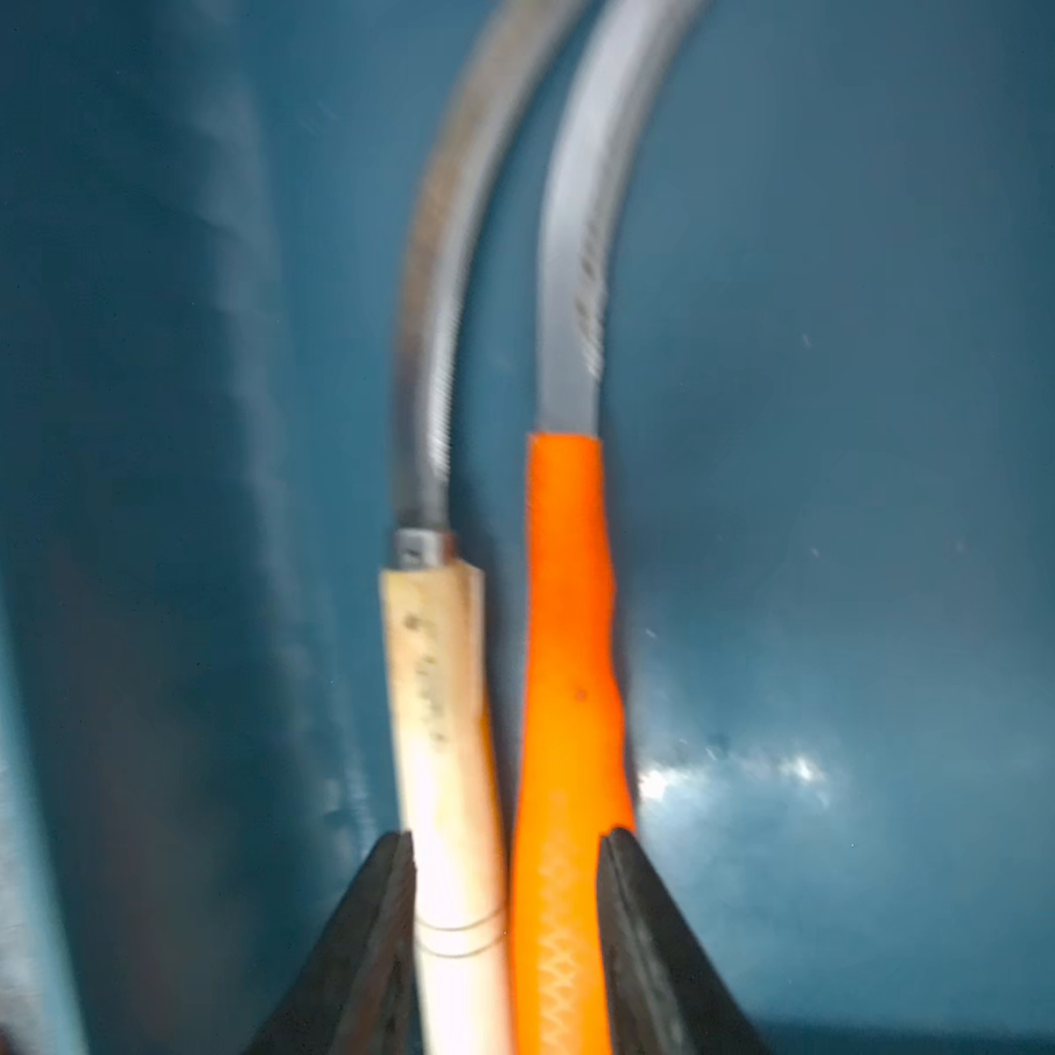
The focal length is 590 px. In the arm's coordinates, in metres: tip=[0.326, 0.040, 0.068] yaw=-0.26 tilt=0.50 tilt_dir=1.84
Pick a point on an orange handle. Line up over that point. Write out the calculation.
Orange handle: pixel (576, 796)
Spot straight below the gripper: (552, 769)
Gap right in the picture: about 0.005 m
Gap up in the picture: about -0.005 m
Picture right, in the arm's axes = (cos(yaw), sin(yaw)) = (cos(-0.26), sin(-0.26)) = (0.966, -0.257)
Picture up, in the arm's axes = (-sin(yaw), cos(yaw)) = (0.257, 0.966)
Move = gap right * picture right + gap up * picture up = 0.005 * (0.966, -0.257) + (-0.005) * (0.257, 0.966) = (0.004, -0.006) m
New position = tip + move = (0.326, 0.040) + (0.004, -0.006) = (0.330, 0.034) m
Distance to move = sqrt(0.004^2 + (-0.006)^2) = 0.007 m
Lined up before the move (within 0.02 m)? 0.007 < 0.02, so yes
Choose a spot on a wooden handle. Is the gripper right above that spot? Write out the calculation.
Wooden handle: pixel (435, 599)
Spot straight below the gripper: (552, 769)
Gap right in the picture: about -0.027 m
Gap up in the picture: about 0.034 m
Picture right, in the arm's axes = (cos(yaw), sin(yaw)) = (cos(-0.26), sin(-0.26)) = (0.966, -0.257)
Picture up, in the arm's axes = (-sin(yaw), cos(yaw)) = (0.257, 0.966)
Move = gap right * picture right + gap up * picture up = -0.027 * (0.966, -0.257) + 0.034 * (0.257, 0.966) = (-0.017, 0.040) m
New position = tip + move = (0.326, 0.040) + (-0.017, 0.040) = (0.309, 0.080) m
Distance to move = sqrt((-0.017)^2 + 0.040^2) = 0.043 m
Lined up (within 0.02 m)? 0.043 >= 0.02, so no
